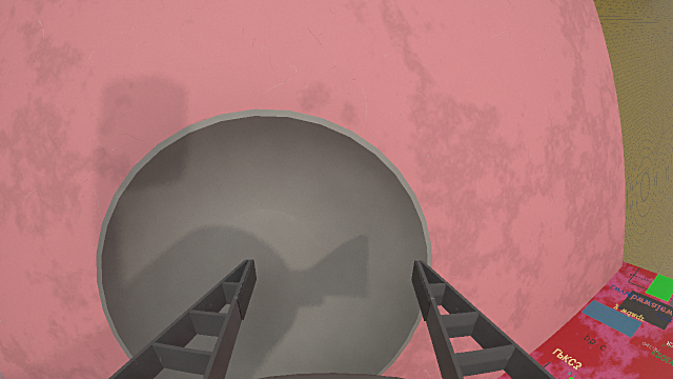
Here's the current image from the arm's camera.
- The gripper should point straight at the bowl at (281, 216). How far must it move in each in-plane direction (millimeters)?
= left by 31, up by 4
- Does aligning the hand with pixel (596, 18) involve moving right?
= yes
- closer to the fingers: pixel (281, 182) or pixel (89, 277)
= pixel (281, 182)
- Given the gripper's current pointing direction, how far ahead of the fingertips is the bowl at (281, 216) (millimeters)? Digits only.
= 47
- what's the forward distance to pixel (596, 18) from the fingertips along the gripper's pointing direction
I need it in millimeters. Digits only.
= 187
